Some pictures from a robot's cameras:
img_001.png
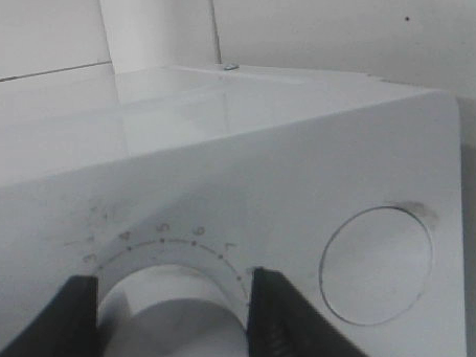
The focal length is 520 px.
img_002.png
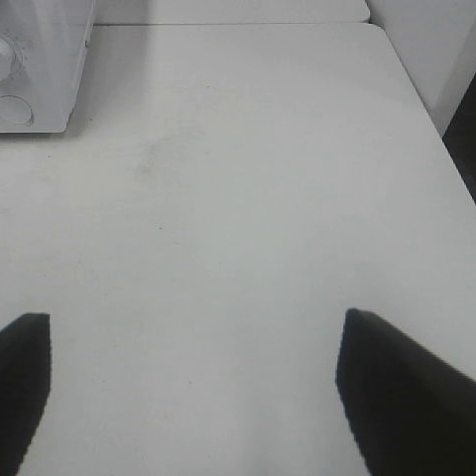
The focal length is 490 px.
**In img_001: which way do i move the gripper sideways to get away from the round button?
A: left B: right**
A

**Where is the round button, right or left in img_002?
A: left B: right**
A

